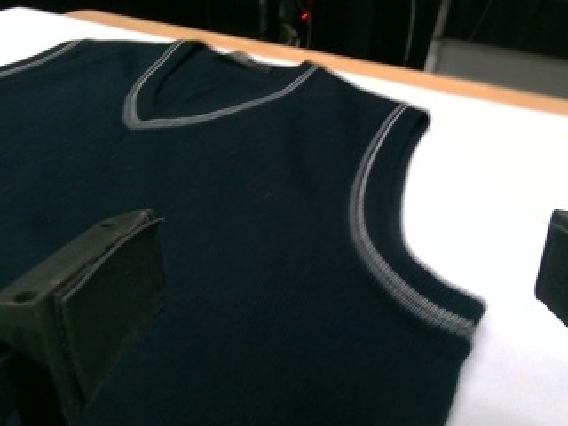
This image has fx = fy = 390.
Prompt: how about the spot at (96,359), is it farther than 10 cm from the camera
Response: no

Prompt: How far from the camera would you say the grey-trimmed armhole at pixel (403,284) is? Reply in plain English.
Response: The estimated depth of the grey-trimmed armhole at pixel (403,284) from the camera is 17.1 cm.

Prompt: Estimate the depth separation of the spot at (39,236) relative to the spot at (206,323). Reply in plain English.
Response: Measured from the camera, the spot at (39,236) sits behind the spot at (206,323) by 4.0 cm.

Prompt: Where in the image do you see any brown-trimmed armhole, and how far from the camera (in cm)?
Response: I can't see the brown-trimmed armhole here.

